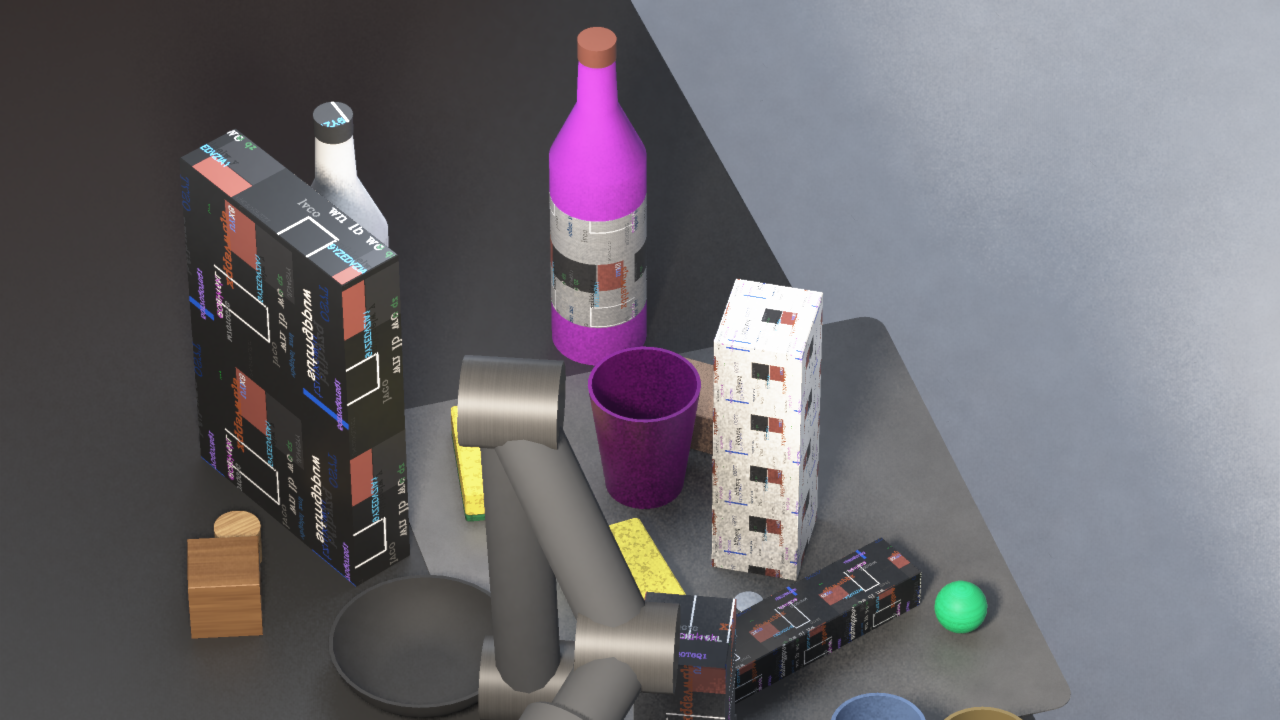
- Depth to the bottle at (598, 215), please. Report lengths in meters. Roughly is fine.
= 4.4
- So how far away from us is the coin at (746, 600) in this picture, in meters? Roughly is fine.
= 4.3
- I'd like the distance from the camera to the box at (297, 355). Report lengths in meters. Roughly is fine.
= 4.2
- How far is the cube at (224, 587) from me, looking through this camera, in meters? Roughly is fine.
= 4.2
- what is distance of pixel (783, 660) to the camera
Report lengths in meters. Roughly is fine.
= 4.2
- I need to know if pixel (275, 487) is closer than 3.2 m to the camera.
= No
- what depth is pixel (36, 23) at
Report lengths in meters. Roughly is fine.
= 4.8
